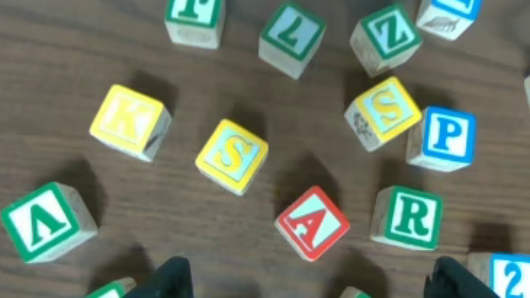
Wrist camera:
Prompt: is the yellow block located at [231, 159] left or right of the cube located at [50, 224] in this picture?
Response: right

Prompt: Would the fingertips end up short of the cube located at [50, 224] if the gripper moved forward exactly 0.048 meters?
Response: Yes

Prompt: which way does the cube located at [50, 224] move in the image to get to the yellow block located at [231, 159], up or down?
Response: up

